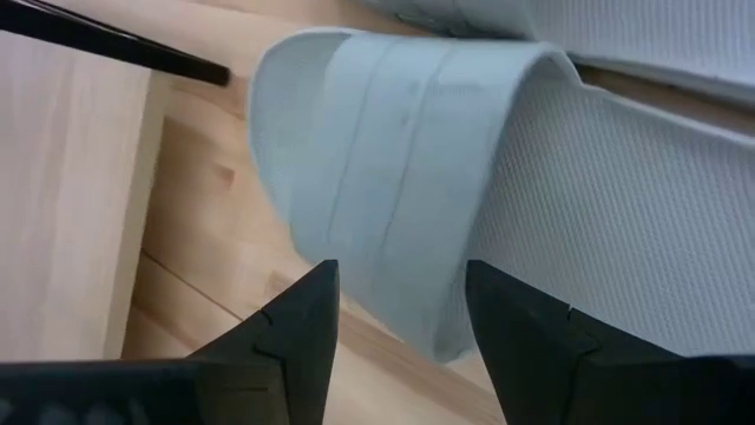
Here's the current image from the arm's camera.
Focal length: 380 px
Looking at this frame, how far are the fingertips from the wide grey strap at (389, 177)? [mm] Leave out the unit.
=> 30
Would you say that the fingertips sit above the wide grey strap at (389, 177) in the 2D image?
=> no
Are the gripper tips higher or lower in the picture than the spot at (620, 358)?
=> higher
